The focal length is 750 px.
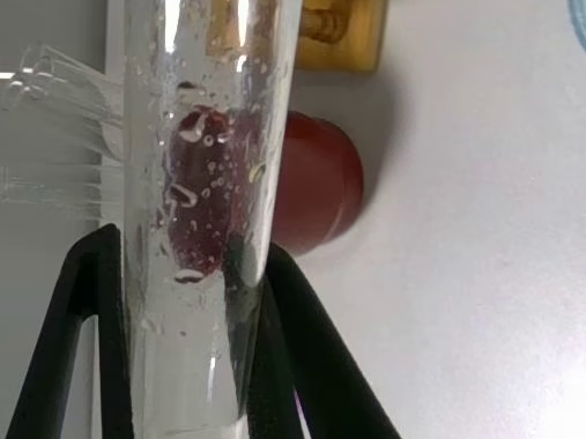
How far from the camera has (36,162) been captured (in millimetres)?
502

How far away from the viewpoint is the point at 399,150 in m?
0.397

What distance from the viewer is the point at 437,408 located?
0.397m

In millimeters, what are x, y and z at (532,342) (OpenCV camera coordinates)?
(104, 56, 366)

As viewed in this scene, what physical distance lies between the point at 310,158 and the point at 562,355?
141 millimetres

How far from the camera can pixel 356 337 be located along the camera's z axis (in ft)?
1.386

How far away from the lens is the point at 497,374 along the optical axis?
1.240ft

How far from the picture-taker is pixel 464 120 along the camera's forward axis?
1.235 feet

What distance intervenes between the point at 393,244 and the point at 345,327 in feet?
0.184

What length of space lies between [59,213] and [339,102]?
22.7cm

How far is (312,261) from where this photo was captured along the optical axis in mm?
433

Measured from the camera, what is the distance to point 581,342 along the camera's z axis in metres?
0.355

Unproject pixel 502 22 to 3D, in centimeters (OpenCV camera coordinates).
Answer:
(8.7, -8.5, 36.3)

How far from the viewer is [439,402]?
396 millimetres

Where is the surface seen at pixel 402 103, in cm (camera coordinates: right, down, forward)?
(5.1, -5.6, 39.3)
